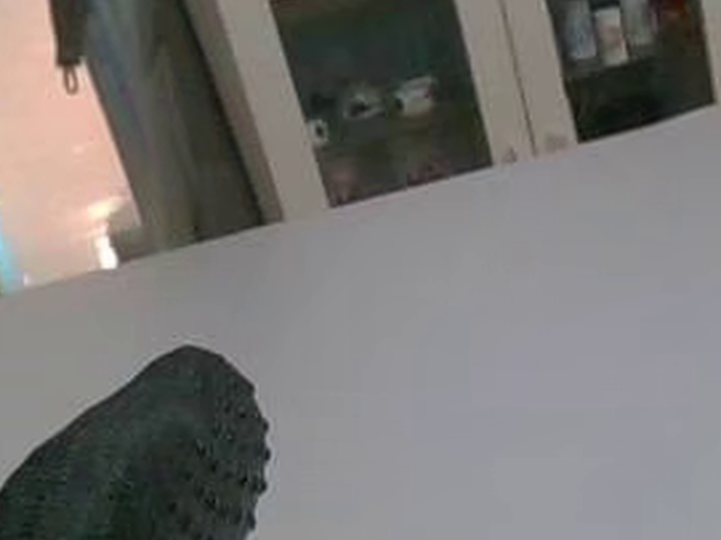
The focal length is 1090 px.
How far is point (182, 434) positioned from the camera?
8.6 centimetres

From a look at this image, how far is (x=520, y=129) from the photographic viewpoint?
1.32 meters

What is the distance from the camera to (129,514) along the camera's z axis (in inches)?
2.94

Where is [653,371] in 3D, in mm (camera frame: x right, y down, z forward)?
(100, 35, 362)

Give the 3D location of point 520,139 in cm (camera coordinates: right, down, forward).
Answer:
(19.7, -16.0, 132.4)

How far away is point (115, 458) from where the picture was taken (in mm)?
78

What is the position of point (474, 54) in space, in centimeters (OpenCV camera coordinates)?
(13.7, -25.6, 128.8)

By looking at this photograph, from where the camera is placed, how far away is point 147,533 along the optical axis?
7.7 centimetres

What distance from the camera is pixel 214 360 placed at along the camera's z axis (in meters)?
0.10

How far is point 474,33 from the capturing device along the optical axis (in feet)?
4.20

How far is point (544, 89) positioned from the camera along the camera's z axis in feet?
4.31

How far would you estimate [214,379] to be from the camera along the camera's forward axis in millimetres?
95
